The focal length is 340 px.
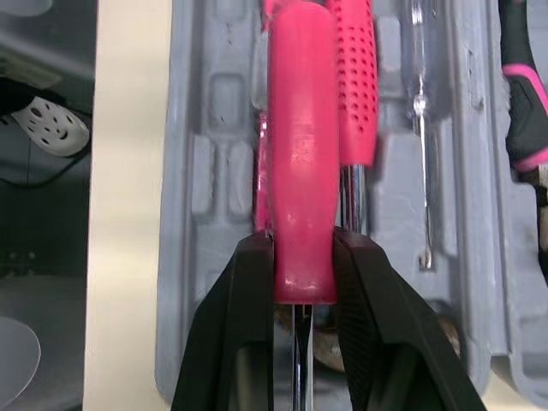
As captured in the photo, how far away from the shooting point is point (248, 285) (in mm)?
67

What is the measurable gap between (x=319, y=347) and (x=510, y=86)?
0.420 feet

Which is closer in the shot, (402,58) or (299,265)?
(299,265)

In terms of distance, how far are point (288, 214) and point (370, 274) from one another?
2.7 centimetres

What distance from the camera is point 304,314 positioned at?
0.090 metres

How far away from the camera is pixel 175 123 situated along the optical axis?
121 millimetres

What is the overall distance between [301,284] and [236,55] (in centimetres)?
10.2

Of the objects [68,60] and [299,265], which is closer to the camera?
[299,265]

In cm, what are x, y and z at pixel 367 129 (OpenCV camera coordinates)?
(3.5, -3.0, 12.7)

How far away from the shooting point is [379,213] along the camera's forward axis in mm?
125

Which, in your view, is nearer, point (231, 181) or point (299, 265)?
point (299, 265)

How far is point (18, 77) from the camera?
0.768 ft

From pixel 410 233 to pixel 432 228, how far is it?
0.038ft

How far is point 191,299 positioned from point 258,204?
0.139 feet

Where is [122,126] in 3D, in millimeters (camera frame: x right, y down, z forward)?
(-65, -35, 141)

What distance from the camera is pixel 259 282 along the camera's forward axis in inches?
2.68

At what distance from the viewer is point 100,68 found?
0.470ft

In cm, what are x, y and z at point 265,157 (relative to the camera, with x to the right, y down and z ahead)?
(-0.4, -1.9, 12.2)

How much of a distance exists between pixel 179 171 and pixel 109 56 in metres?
0.070

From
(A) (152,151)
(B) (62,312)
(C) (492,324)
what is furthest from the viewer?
(B) (62,312)

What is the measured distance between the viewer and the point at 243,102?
0.448ft

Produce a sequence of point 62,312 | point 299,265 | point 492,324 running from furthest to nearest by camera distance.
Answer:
point 62,312 → point 492,324 → point 299,265

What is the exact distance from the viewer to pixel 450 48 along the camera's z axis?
0.132 meters
